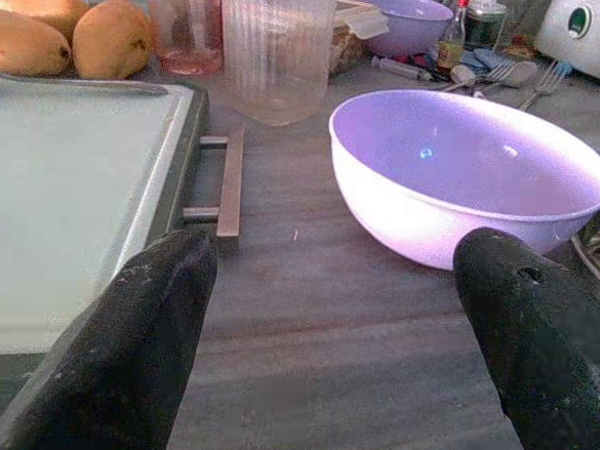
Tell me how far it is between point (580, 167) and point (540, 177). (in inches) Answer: approximately 1 in
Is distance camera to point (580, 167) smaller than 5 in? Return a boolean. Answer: false
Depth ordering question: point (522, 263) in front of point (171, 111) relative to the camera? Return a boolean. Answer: true
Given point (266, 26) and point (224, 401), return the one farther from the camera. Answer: point (266, 26)
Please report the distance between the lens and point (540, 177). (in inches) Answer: approximately 9 in
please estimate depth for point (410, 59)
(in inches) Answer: approximately 20 in
